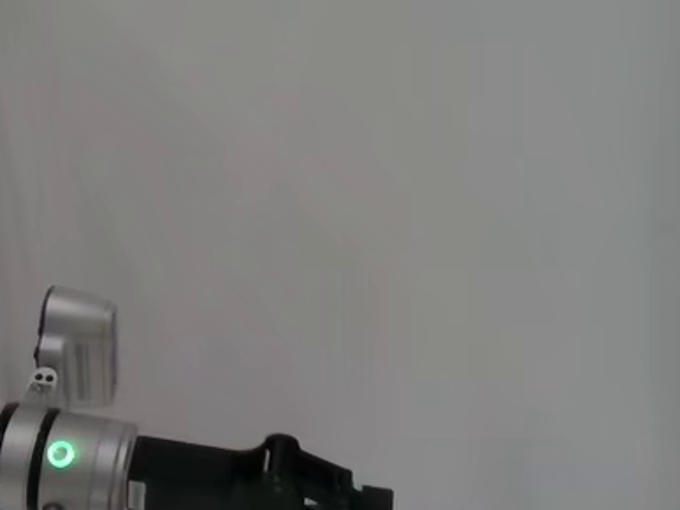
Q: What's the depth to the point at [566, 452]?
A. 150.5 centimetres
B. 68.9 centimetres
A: B.
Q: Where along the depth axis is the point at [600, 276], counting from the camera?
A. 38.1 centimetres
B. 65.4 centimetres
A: B.
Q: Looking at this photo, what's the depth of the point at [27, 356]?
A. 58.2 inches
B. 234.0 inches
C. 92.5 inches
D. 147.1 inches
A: A.
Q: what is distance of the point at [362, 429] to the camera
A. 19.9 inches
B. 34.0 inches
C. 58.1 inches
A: B.
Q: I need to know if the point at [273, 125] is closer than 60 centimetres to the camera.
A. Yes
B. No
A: B.
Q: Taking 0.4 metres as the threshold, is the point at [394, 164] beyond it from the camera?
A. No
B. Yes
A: B.
